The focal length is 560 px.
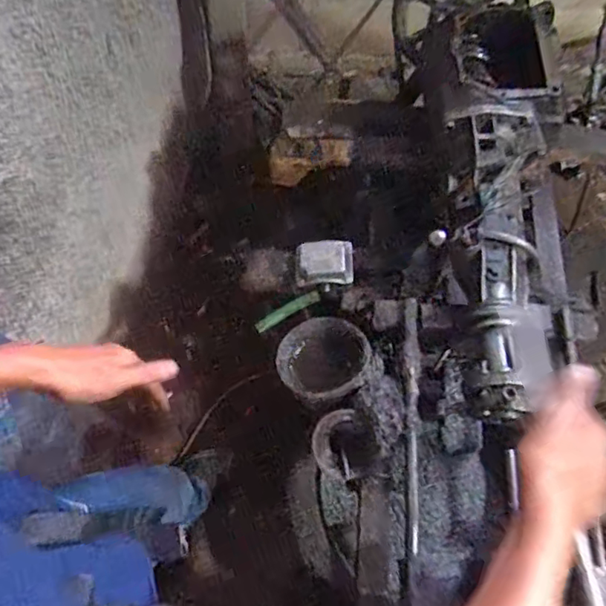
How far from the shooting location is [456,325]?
2.353 feet

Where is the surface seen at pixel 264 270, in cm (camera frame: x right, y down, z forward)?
(-10.3, -8.5, 147.1)

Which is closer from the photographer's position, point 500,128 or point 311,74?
point 500,128

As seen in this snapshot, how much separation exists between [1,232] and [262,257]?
68.4cm

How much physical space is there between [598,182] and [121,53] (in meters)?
1.378

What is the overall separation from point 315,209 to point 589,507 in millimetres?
1358

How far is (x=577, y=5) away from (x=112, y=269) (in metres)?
1.483

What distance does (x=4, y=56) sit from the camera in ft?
2.850

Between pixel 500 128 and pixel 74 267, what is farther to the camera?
pixel 74 267

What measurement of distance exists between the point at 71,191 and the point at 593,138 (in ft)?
4.764

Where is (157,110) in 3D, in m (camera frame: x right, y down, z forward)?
(-0.376, -0.500, 1.449)

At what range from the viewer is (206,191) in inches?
66.10

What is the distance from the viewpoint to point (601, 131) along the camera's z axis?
1.655m

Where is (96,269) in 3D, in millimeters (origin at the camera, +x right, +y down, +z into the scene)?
(-457, -75, 1233)

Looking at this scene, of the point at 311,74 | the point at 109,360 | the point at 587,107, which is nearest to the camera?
the point at 109,360

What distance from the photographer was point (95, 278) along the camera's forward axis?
1.237 metres

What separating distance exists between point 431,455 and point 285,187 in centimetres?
88.7

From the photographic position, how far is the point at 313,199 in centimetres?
167.6

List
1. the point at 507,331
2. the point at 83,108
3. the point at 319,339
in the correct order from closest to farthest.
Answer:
the point at 507,331 < the point at 319,339 < the point at 83,108

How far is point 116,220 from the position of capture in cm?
130.6

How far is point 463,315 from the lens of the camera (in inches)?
28.19

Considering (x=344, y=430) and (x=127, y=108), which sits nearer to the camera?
(x=344, y=430)

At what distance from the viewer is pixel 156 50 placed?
141.8cm
